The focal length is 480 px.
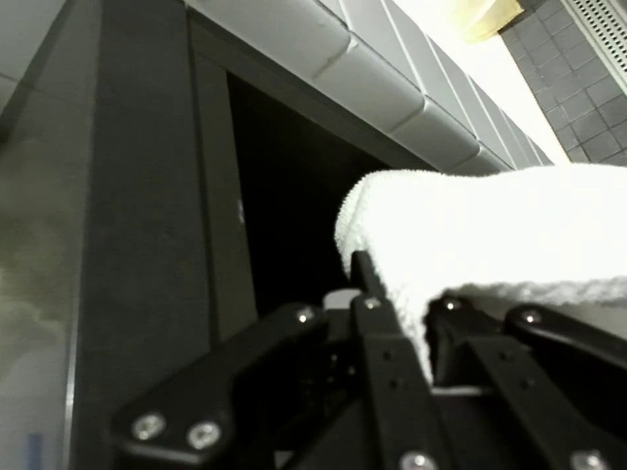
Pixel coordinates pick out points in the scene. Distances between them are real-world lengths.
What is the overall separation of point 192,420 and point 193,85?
13.9 centimetres

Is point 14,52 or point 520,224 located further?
point 14,52

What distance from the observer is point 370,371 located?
0.093 meters

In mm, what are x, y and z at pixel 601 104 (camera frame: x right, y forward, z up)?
(573, 971, 259)

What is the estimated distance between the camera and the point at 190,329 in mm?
130

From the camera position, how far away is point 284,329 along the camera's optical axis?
0.373ft

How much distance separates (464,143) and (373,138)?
8.2 centimetres

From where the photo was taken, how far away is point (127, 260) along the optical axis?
0.126m

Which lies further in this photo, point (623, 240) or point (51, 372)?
point (623, 240)

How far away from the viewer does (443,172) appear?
0.352 metres

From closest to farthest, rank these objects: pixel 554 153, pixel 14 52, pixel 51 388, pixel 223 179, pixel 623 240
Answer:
1. pixel 51 388
2. pixel 623 240
3. pixel 223 179
4. pixel 14 52
5. pixel 554 153

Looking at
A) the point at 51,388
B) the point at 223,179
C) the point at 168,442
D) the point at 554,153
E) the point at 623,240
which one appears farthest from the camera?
the point at 554,153

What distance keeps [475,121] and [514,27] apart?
3.179ft

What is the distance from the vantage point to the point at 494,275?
13.9 cm

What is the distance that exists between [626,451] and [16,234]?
0.599 feet

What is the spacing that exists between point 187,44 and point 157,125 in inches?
2.18

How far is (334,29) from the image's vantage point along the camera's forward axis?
237 millimetres

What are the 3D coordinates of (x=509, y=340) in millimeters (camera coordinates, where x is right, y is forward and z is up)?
(42, 105, -23)

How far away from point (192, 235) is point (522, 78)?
1.148 m

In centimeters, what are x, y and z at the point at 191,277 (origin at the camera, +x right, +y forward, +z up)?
(-3.6, 13.9, -1.3)

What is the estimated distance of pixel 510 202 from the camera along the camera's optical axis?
149 mm

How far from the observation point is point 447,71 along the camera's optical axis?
14.79 inches

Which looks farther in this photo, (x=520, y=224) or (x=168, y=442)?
(x=520, y=224)
